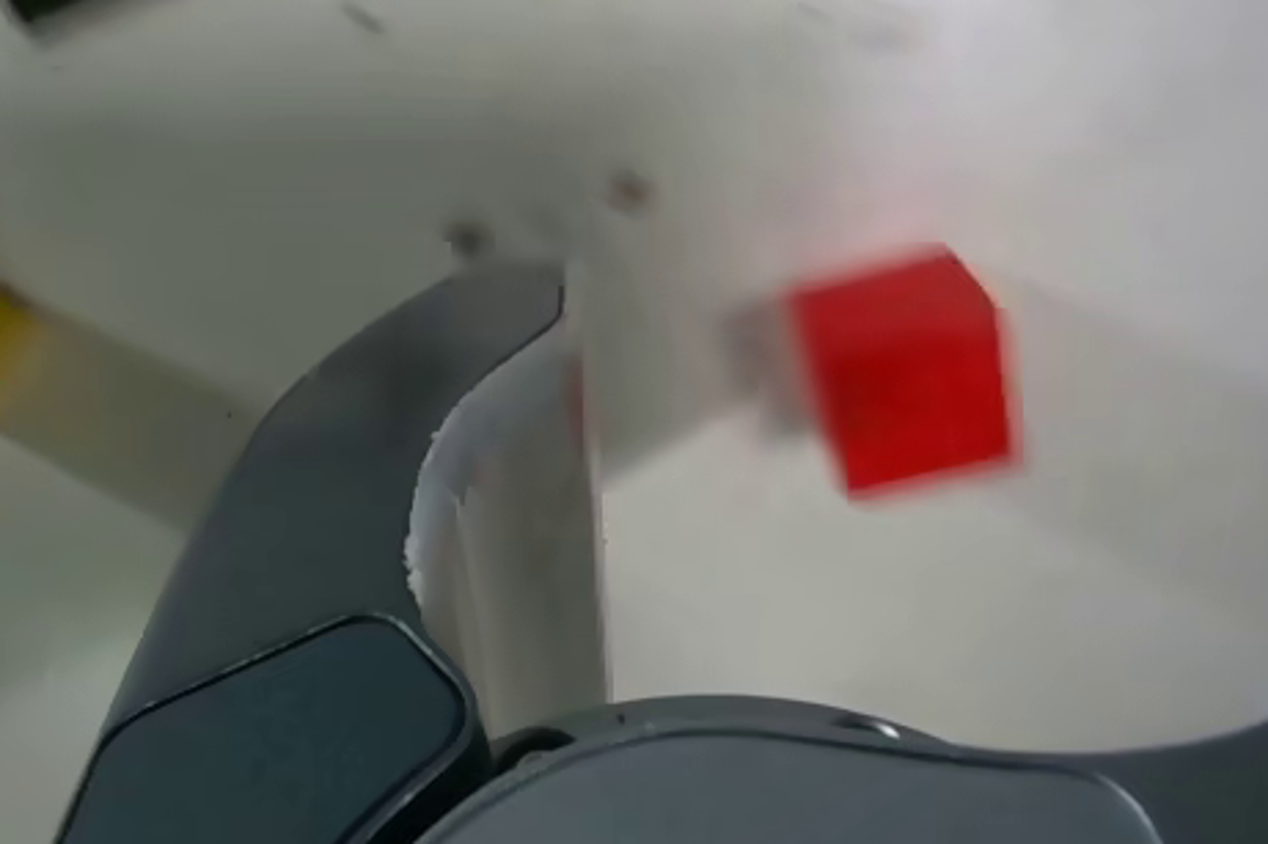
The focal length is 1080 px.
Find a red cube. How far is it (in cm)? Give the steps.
Position in the image: (898, 339)
Opposite edges: (882, 268), (933, 473)
Apparent size = sqrt((933 - 882)**2 + (473 - 268)**2) = 211 px
Physical size ~ 5.0 cm
Distance from the camera = focal length * physical size / apparent size = 1080 * 5.0 / 211 = 25.6 cm
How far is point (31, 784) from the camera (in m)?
0.351
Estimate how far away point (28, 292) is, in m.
0.264
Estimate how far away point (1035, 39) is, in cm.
23.4
